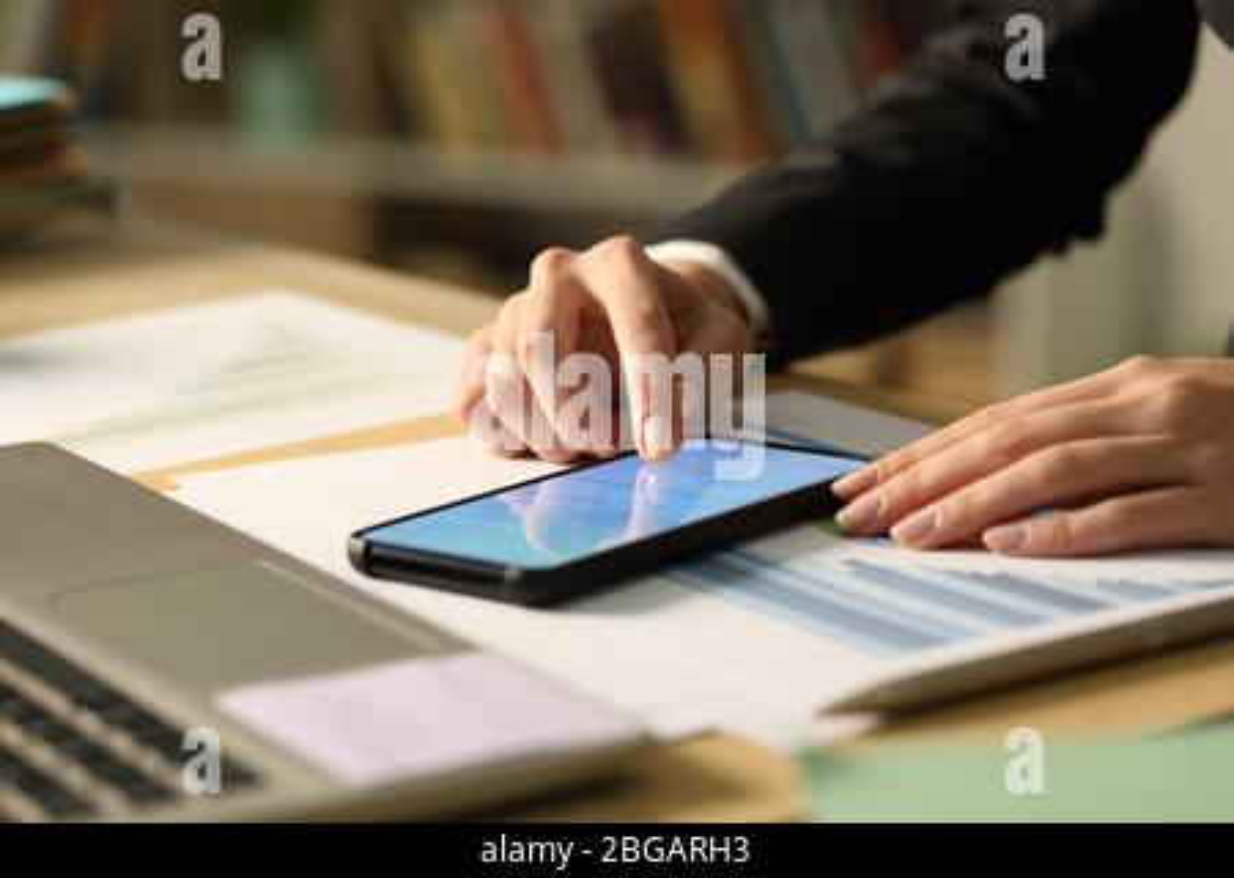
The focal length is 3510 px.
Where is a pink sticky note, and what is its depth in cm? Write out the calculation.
Pixel: (420, 720)
Opposite edges: (228, 714), (623, 720)
Size in pixels = √((623 - 228)² + (720 - 714)²) = 395 px
True size ≈ 9.2 cm
Depth = focal length · true size / size in pixels = 3510 · 9.2 / 395 = 81.8 cm
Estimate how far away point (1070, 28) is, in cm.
132.5
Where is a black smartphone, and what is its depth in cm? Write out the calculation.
Pixel: (601, 522)
Opposite edges: (355, 566), (865, 462)
Size in pixels = √((865 - 355)² + (566 - 462)²) = 520 px
True size ≈ 14.2 cm
Depth = focal length · true size / size in pixels = 3510 · 14.2 / 520 = 95.8 cm
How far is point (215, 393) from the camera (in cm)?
117.2
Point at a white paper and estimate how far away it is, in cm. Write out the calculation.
Pixel: (569, 643)
Opposite edges: (185, 478), (815, 709)
Size in pixels = √((815 - 185)² + (709 - 478)²) = 671 px
True size ≈ 17.2 cm
Depth = focal length · true size / size in pixels = 3510 · 17.2 / 671 = 90.0 cm
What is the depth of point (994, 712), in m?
0.856
